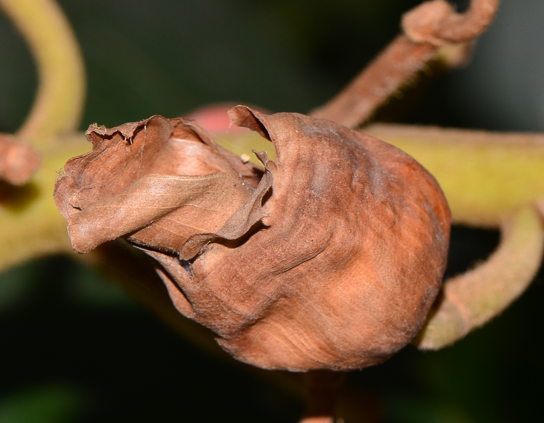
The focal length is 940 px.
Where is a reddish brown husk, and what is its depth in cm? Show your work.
Pixel: (272, 233)
Edge pixels: (60, 176), (438, 282)
Apparent span = √((438 - 60)² + (282 - 176)²) = 393 px
True span ≈ 3.1 cm
Depth = focal length · true span / apparent span = 940 · 3.1 / 393 = 7.4 cm
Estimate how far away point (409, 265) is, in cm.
7.6
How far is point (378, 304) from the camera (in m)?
0.08
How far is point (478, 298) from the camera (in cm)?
9.3
